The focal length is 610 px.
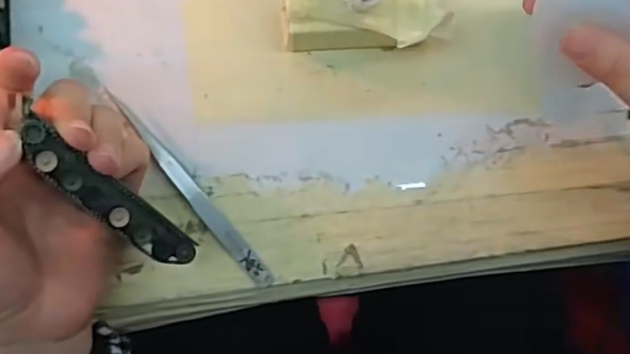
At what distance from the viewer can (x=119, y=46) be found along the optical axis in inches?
12.98

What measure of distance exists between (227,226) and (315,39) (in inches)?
4.23

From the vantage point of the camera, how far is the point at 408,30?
301mm

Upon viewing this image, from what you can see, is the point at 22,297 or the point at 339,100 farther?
the point at 339,100

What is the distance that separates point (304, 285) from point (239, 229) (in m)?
0.046

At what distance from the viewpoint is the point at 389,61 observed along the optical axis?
0.332 metres

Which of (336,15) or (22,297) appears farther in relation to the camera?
(336,15)

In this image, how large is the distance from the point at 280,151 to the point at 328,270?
6.8 cm

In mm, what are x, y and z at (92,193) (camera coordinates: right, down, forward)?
(-91, 7, 258)

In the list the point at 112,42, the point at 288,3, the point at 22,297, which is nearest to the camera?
the point at 22,297

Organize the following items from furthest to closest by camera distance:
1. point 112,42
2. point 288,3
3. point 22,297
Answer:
point 112,42 > point 288,3 > point 22,297

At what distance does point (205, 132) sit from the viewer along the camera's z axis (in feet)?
1.071

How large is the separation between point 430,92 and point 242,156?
0.109 m

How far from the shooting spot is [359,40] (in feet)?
1.015

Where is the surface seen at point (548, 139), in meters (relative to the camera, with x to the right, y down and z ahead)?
(0.132, -0.021, 0.336)

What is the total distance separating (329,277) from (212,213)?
0.228 ft

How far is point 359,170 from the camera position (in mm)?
330

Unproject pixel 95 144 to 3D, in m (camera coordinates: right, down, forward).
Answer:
(-0.088, -0.014, 0.249)

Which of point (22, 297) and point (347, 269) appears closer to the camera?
point (22, 297)

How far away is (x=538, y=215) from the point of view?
1.085ft

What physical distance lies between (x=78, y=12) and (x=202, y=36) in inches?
2.65

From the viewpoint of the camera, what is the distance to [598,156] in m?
0.333

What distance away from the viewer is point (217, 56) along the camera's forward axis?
33.2 cm
